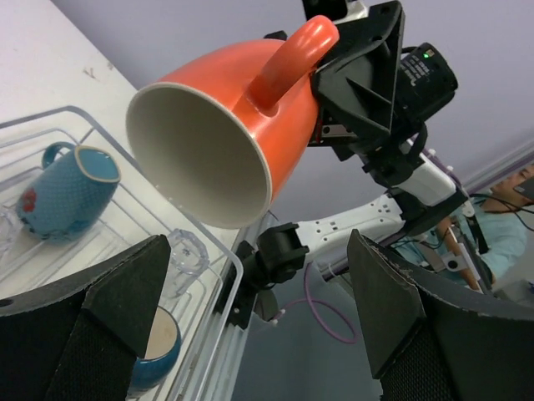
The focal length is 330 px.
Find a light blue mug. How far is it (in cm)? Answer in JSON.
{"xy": [68, 198], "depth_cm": 33.7}
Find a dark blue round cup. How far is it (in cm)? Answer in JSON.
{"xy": [153, 368], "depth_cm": 30.4}
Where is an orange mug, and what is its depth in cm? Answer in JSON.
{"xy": [204, 154], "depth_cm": 19.1}
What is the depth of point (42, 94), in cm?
52.2
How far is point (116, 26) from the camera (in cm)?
73.9
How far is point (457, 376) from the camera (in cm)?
7.0
